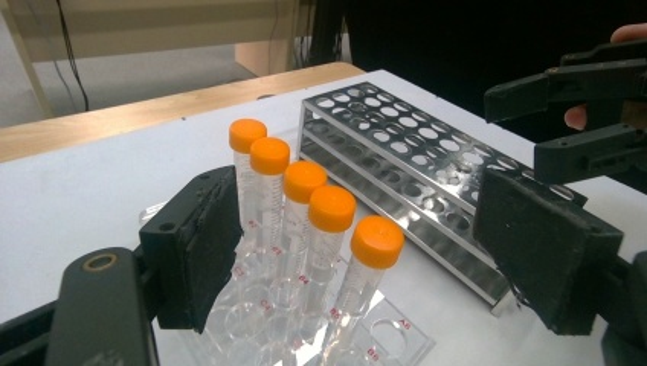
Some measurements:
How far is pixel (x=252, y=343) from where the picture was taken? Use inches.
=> 6
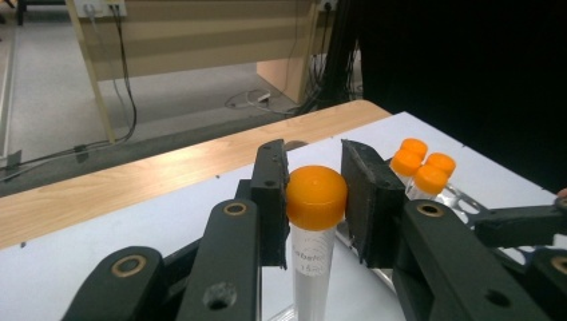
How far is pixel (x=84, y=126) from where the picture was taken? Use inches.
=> 63
